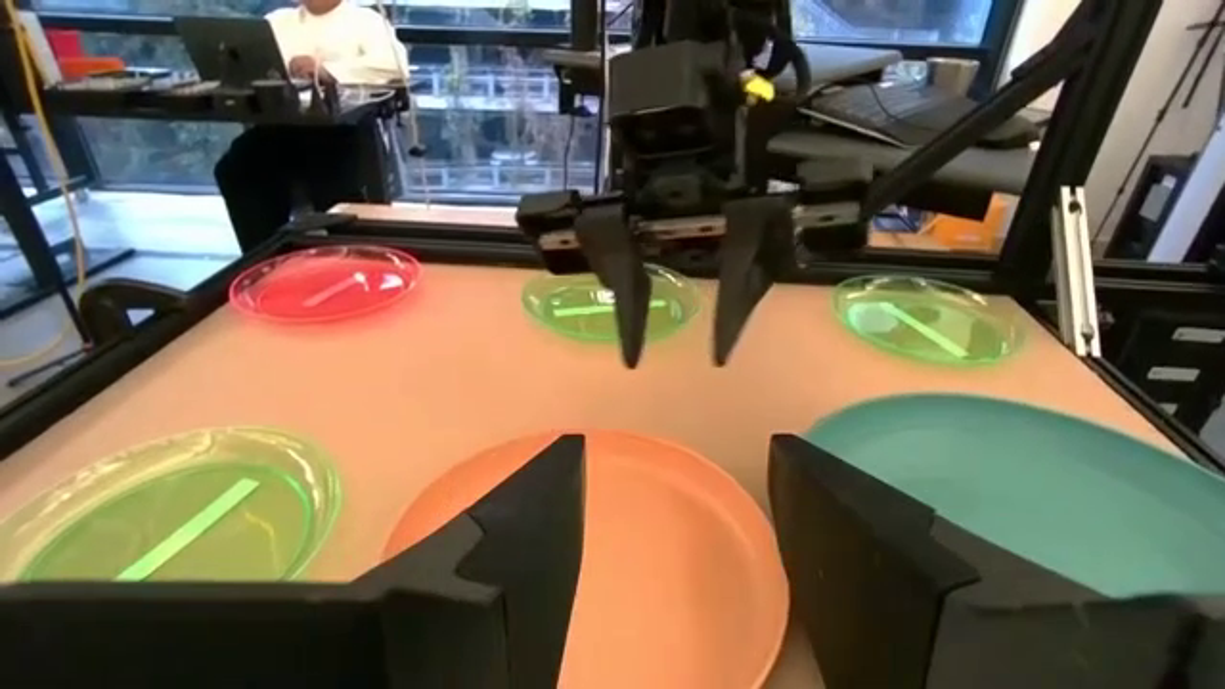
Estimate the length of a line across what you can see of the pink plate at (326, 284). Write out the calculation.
Physical size ~ 16.1 cm
Edges: (229, 291), (418, 277)
Size in the image = sqrt((418 - 229)**2 + (291 - 277)**2) = 190 px
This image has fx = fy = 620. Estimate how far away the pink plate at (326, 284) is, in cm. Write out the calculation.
Distance from the camera = focal length * physical size / size in the image = 620 * 16.1 / 190 = 52.5 cm
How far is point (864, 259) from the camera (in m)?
0.64
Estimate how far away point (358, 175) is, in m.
2.04
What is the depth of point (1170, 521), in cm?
32.3
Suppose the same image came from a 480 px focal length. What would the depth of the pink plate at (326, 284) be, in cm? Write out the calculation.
Distance from the camera = focal length * physical size / size in the image = 480 * 16.1 / 190 = 40.7 cm
